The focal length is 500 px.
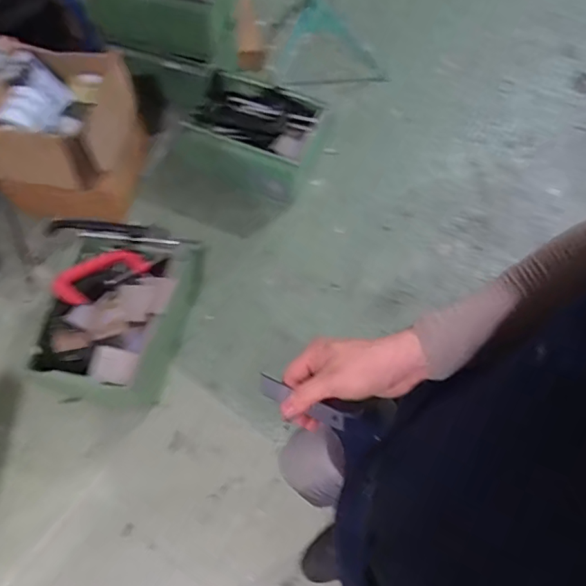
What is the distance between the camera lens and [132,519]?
53.09 inches

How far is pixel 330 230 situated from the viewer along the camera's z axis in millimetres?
1829

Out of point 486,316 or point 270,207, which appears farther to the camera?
point 270,207

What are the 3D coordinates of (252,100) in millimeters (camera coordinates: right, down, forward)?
(-153, -722, 1855)

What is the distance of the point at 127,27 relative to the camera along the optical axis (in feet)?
6.282

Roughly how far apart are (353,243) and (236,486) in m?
0.917

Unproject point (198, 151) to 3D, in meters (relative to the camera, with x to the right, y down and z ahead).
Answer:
(-0.347, -0.520, 1.824)

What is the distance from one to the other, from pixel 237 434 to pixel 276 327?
0.401 meters

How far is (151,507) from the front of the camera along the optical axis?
53.48 inches

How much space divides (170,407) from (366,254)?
852 millimetres

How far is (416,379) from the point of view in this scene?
471mm

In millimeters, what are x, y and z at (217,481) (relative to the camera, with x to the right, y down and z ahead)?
(-214, 533, 1402)

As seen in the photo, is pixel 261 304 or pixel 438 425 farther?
pixel 261 304

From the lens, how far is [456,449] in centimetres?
42.6

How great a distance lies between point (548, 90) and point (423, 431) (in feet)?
7.471

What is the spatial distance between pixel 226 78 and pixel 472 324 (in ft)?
5.716

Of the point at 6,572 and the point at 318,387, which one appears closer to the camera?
the point at 318,387

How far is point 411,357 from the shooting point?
17.75 inches

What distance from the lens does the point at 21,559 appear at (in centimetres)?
131.3

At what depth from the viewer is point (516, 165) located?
6.719 feet

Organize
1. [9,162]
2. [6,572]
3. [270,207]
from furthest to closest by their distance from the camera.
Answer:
1. [270,207]
2. [9,162]
3. [6,572]

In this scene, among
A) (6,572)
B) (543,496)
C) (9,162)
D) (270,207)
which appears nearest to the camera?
(543,496)

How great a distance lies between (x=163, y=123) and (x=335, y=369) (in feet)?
6.068
